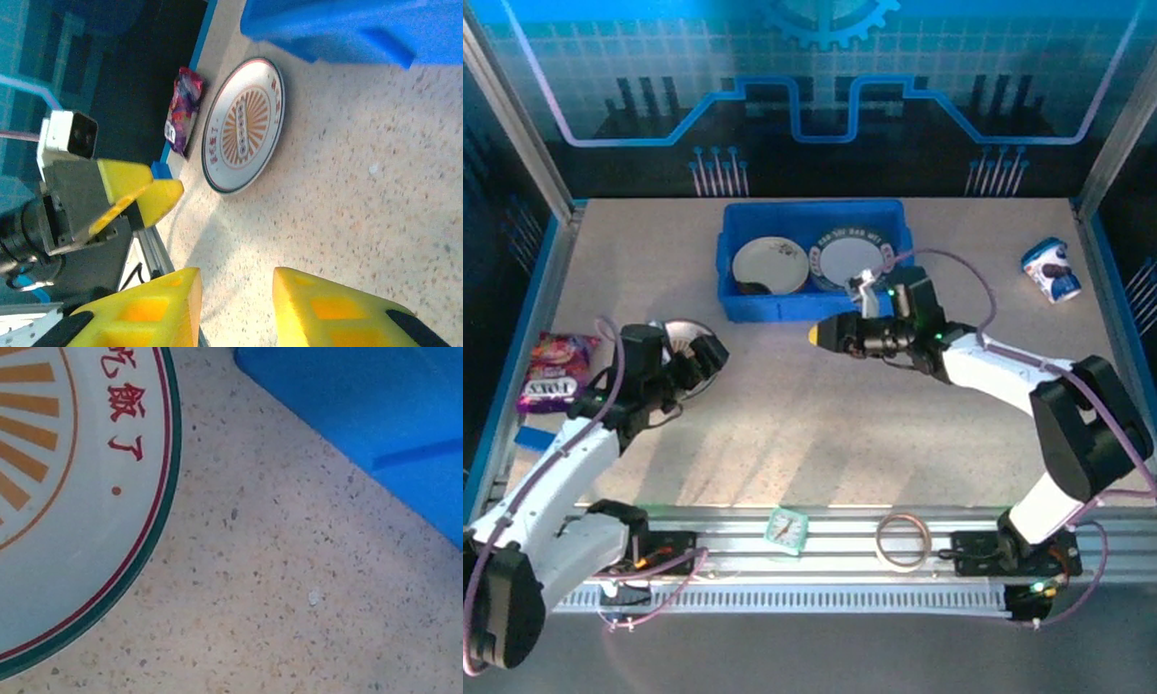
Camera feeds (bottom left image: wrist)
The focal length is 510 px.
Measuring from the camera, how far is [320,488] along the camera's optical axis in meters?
0.269

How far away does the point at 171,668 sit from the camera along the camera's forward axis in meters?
0.205

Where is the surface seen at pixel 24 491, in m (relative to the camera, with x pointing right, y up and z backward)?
(-0.069, 0.010, -0.173)

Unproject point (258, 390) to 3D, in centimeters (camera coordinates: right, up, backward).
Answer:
(1.3, 6.1, -25.0)

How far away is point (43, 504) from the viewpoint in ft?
0.577

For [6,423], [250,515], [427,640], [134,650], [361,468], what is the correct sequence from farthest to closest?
[427,640], [361,468], [250,515], [134,650], [6,423]

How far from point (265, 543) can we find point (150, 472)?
0.073 m

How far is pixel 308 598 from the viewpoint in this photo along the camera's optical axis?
10.07 inches

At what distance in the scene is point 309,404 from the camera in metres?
0.249

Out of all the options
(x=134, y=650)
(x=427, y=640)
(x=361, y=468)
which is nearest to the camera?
(x=134, y=650)

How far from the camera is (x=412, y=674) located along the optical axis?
304mm

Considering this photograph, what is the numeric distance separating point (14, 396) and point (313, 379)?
0.400ft

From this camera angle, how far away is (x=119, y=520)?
7.28 inches

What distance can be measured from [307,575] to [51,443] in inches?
5.39

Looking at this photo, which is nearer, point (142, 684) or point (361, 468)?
point (142, 684)

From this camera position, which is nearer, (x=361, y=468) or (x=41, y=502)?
(x=41, y=502)

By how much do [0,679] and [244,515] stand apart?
0.125m

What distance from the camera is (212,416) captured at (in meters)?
0.232

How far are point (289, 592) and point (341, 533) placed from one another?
5.0 centimetres

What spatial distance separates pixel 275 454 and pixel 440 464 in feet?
0.264

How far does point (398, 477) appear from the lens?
0.281m

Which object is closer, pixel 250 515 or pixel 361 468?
pixel 250 515

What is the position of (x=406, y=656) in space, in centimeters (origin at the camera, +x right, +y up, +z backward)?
(10.7, -8.3, -30.2)
